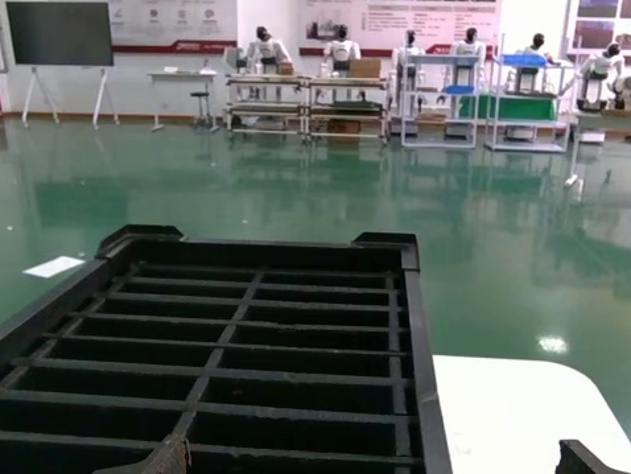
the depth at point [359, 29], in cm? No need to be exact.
673 centimeters

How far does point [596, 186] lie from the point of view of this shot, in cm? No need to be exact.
460 centimeters

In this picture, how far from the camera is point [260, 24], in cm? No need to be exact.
694 centimeters

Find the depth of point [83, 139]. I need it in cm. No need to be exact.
639 centimeters

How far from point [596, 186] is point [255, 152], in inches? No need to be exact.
138 inches

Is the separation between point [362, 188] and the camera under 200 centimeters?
nope

